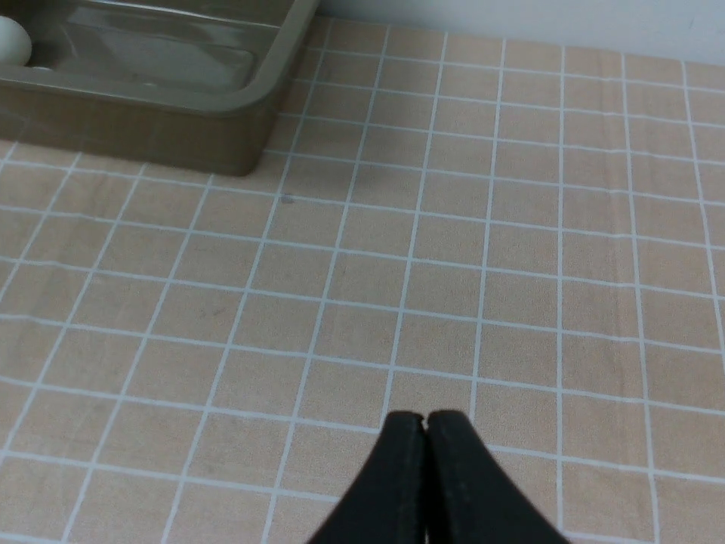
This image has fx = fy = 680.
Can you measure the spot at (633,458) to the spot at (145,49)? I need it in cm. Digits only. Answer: 46.5
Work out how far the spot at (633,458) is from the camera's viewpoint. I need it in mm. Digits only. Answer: 358
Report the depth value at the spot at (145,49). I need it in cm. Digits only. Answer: 56.0
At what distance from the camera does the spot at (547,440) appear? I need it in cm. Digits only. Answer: 36.4
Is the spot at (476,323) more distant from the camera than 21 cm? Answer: yes
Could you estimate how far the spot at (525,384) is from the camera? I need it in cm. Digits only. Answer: 38.5
